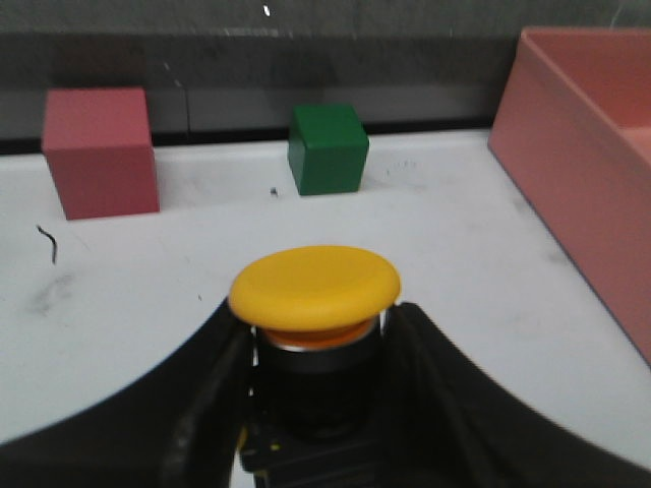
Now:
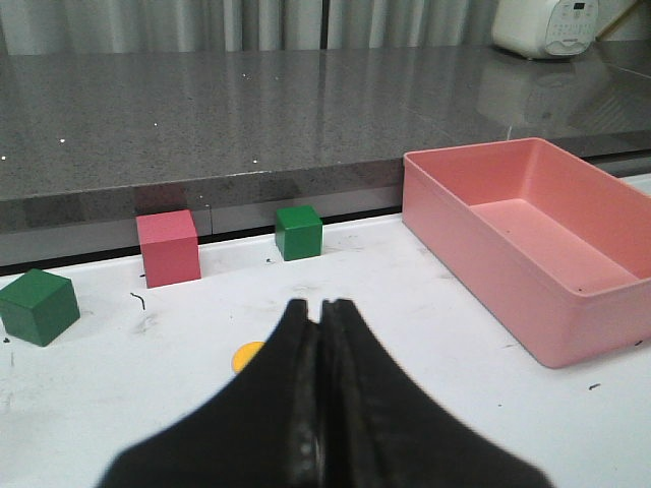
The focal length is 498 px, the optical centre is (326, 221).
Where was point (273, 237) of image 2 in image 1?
[286, 149]
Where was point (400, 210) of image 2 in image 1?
[488, 125]
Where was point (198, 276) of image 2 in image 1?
[155, 207]
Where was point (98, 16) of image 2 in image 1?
out of view
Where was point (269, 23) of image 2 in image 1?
out of view
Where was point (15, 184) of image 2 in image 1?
out of view
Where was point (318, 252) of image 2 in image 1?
[355, 187]
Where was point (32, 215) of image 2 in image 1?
out of view
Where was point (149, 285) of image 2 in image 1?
[68, 215]
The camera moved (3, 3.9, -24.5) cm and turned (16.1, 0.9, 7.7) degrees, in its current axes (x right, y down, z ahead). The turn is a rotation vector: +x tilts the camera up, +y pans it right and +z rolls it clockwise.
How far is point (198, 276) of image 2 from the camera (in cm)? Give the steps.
In image 1: (155, 207)
Lens distortion: small
Corrected for the turn = (155, 207) rotated by (-16.1, -0.9, -7.7) degrees = (149, 375)
Disparity in y = 375 - 276 = 99 px
Pixels from centre = 375 - 221 = 154 px
Depth = (focal length * move down - pixels from centre * move ahead) / disparity = (498 * 3.9 - 154 * (-24.5)) / 99 = (1942.2 - (-3773)) / 99 = 5715.2 / 99 = 57.7 cm
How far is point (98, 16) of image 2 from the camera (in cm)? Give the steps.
In image 1: out of view, so can't triangulate
Depth: about 102.6 cm
